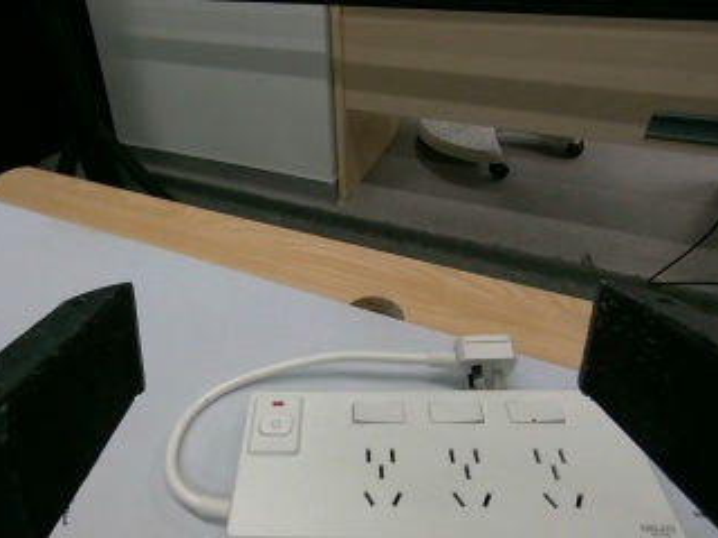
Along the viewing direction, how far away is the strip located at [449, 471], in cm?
25.6 cm.
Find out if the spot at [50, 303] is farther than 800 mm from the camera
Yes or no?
No.
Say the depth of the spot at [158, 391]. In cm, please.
32.2 cm.
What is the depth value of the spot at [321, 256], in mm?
471 mm.
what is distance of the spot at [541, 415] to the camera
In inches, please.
11.1 in.
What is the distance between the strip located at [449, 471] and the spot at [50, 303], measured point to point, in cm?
34.3 cm.
